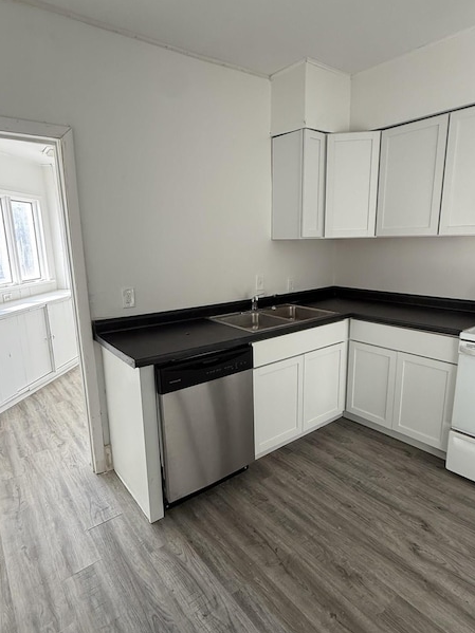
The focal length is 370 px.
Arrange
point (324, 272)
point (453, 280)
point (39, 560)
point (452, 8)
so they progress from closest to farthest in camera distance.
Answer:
point (39, 560) → point (452, 8) → point (453, 280) → point (324, 272)

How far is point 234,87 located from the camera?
2.73 metres

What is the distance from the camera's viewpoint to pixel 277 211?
306 centimetres

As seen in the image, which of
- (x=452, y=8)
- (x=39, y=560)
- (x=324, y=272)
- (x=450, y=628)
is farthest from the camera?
(x=324, y=272)

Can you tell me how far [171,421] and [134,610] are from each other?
0.81m

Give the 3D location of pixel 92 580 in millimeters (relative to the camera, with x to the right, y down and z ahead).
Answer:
(-670, 1221, 1693)

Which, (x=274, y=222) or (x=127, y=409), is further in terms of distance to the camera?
(x=274, y=222)

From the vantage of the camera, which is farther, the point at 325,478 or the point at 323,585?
the point at 325,478

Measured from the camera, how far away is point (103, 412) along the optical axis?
8.01 ft

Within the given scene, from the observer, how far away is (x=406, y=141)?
106 inches

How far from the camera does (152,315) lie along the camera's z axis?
2.55 metres

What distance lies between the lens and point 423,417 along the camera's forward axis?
2568 millimetres

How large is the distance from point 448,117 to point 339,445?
2.38 meters

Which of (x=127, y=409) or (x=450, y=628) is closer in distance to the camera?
(x=450, y=628)

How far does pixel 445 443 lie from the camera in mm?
2466

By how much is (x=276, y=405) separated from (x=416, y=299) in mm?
1537

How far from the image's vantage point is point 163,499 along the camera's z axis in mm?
2075

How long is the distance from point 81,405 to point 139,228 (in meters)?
1.99

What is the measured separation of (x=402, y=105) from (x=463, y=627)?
3.06 metres

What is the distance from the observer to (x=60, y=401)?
3.65 m

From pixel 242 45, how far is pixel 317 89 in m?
0.67

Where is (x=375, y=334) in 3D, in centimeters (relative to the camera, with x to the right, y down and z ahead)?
(102, 14, 278)

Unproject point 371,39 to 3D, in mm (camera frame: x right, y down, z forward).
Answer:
(879, -1816, 2467)
